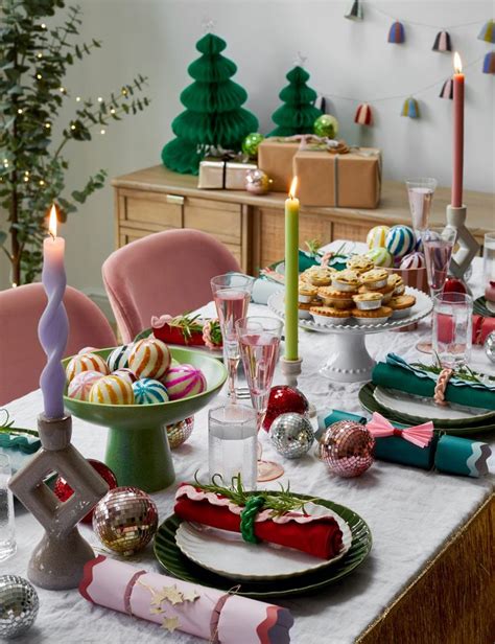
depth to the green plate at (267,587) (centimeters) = 208.4
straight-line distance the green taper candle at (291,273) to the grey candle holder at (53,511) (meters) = 0.600
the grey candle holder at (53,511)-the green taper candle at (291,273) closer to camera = grey candle holder
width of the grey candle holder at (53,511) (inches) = 4.2
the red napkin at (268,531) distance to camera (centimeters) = 215.9
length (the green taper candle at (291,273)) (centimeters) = 27.7
